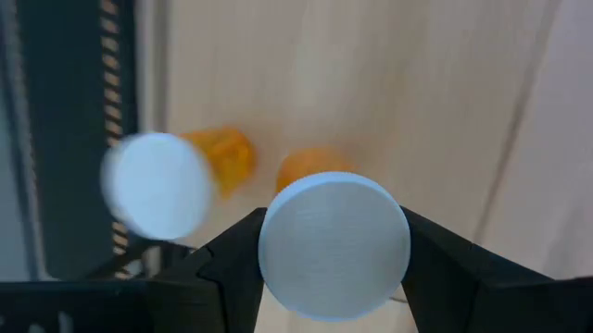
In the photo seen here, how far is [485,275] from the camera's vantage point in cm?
6.0

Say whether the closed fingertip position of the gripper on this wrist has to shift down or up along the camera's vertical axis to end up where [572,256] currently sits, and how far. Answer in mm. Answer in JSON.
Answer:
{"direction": "down", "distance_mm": 40}

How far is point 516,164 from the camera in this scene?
19.3cm

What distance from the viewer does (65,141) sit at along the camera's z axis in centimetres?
22.6

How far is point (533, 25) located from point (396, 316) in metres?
0.213

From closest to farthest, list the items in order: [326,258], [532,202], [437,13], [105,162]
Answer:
[326,258], [437,13], [532,202], [105,162]

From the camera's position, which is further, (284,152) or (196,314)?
(284,152)

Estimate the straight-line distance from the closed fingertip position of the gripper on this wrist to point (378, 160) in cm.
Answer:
7.2

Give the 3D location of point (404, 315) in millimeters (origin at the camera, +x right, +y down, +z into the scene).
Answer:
(84, 117, 237)

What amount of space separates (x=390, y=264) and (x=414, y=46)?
0.115 metres

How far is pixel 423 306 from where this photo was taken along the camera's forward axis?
0.267ft

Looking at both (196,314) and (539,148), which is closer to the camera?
(196,314)

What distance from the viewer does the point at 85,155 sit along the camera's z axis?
8.91 inches

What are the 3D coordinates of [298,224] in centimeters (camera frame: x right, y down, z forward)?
(0.0, 1.5, 8.1)

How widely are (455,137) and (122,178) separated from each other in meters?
0.158

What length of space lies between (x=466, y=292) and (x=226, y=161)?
12.4cm

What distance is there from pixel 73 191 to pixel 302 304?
0.241 metres

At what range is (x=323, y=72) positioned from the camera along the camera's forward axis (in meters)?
0.161

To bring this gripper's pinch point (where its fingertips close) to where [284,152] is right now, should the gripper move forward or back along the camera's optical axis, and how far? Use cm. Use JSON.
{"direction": "forward", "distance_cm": 6.7}

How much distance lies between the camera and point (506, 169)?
196 millimetres

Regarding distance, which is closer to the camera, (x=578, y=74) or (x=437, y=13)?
(x=437, y=13)

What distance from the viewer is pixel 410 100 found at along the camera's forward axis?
0.512 feet

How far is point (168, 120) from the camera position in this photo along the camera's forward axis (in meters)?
0.187

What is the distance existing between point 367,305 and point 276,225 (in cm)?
3.5

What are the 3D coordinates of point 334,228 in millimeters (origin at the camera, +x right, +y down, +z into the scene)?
(10, 16, 81)

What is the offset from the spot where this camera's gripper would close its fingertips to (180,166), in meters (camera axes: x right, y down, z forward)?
(-0.056, -0.020, 0.005)

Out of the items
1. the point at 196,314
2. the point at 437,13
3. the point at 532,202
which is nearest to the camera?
the point at 196,314
